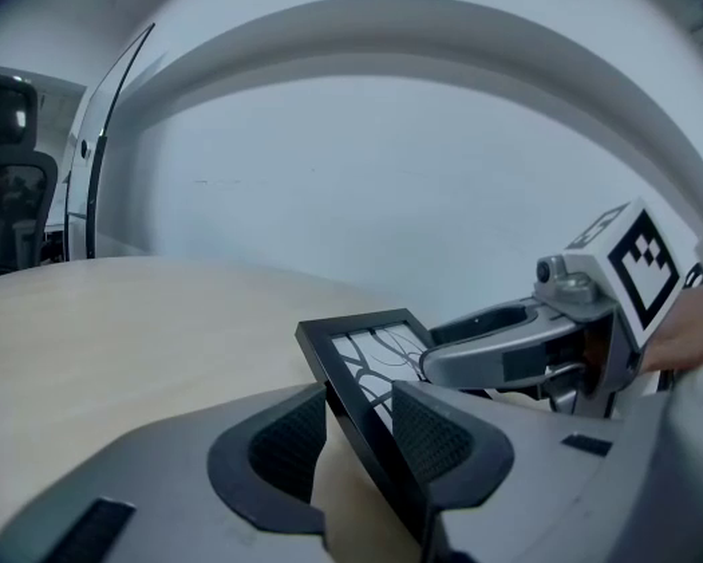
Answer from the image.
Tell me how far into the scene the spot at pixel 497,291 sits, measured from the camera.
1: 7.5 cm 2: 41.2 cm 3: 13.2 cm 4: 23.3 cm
2: 41.2 cm
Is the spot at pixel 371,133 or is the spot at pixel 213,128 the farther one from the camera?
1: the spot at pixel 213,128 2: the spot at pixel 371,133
1: the spot at pixel 213,128
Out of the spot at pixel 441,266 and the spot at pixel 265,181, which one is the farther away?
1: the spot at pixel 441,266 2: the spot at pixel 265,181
2: the spot at pixel 265,181
